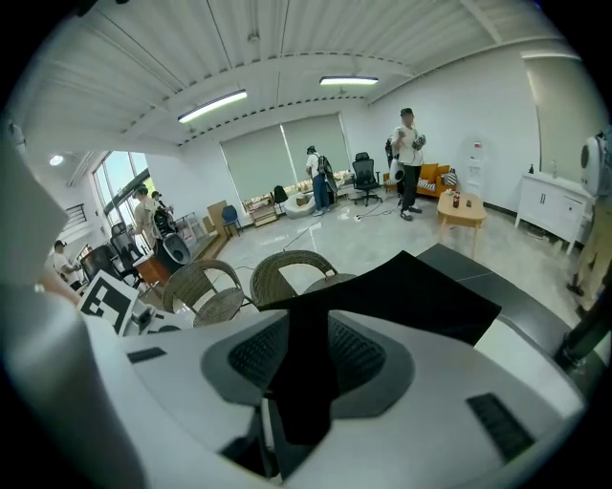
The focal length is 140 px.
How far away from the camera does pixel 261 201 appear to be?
398.9 centimetres

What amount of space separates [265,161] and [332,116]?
95.87 inches

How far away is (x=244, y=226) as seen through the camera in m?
4.020

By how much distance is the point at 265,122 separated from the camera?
315.5cm

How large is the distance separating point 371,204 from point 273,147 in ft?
10.035

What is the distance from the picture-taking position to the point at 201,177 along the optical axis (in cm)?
328.7

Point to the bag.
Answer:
(411, 297)

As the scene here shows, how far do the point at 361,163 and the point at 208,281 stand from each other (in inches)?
147.27

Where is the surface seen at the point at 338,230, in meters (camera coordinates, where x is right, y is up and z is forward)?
(0.539, 0.167, 2.383)

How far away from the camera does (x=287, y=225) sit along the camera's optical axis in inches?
129.55

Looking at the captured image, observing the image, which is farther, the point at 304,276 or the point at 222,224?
the point at 222,224

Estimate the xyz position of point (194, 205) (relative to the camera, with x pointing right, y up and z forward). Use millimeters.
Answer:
(-3217, 1002, 3478)

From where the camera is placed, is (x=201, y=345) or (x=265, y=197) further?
(x=265, y=197)

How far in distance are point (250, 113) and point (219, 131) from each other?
95.1 cm

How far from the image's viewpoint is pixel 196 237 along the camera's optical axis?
3.503 metres

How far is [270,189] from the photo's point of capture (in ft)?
13.254

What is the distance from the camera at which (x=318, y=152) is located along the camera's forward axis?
152.20 inches

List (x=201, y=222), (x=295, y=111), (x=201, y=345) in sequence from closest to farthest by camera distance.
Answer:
(x=201, y=345)
(x=295, y=111)
(x=201, y=222)
